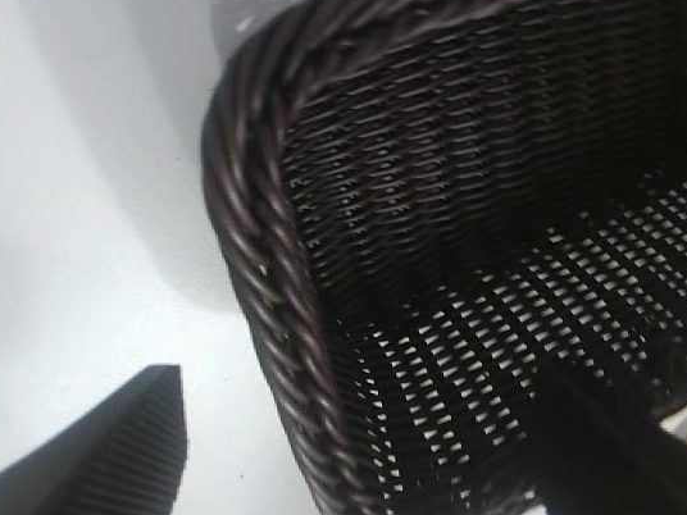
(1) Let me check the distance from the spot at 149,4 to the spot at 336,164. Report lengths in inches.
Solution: It's about 3.3 in.
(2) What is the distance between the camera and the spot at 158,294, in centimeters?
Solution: 25.6 cm from the camera.
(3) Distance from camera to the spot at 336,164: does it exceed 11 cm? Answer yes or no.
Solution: yes
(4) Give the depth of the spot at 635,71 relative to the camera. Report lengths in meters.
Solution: 0.294 m.
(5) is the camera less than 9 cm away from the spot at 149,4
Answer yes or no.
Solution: no
